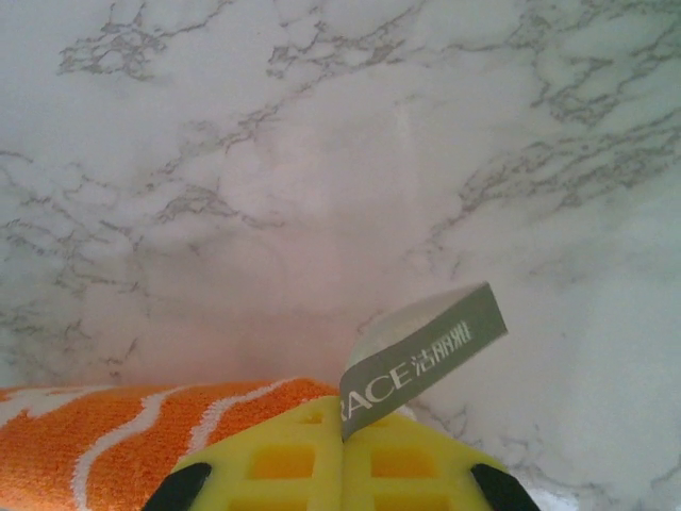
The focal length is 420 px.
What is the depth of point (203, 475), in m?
0.061
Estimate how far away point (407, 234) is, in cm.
15.0
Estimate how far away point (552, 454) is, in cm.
14.1
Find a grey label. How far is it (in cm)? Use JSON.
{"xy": [388, 378], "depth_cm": 7.4}
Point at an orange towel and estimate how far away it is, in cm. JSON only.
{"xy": [83, 447], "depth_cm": 12.0}
